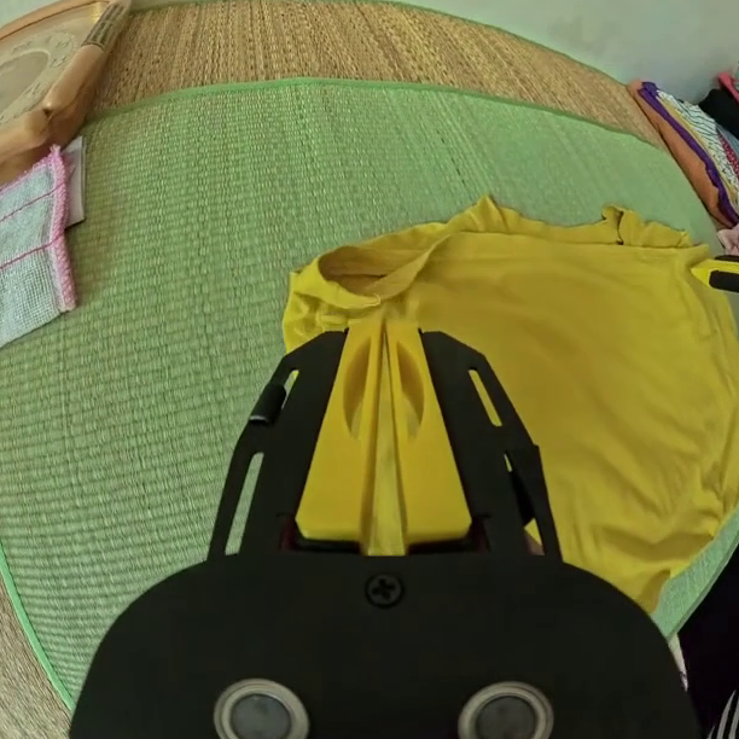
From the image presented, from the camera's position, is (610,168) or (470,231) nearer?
(470,231)

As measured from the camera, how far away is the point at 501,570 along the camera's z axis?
0.052m

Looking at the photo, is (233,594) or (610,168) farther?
(610,168)

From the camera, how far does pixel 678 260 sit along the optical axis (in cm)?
36.5

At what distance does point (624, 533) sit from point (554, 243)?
0.296 m

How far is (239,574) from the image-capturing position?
0.173 feet

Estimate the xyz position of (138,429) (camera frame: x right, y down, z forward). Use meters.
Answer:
(-0.152, 0.042, 0.195)

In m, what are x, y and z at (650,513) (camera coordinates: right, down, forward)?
(0.276, 0.152, 0.252)

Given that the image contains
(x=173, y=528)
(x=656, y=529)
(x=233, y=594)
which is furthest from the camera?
(x=656, y=529)

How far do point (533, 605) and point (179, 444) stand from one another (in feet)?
0.705

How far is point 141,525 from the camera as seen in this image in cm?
18.2

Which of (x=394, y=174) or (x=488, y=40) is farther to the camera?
(x=488, y=40)

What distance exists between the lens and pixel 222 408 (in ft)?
0.695

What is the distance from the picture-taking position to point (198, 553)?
18.8 cm

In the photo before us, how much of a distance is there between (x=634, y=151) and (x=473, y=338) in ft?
2.042

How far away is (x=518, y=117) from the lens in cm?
36.0

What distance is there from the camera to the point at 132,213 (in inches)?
8.64

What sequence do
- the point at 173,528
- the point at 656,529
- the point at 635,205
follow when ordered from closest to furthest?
the point at 173,528 < the point at 656,529 < the point at 635,205

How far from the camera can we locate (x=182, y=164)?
0.237 metres

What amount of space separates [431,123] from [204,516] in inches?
16.59

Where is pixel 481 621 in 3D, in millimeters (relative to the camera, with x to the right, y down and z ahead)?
(18, 42, 45)

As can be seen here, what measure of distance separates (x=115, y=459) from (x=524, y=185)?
1.499 ft

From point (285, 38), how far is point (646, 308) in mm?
572
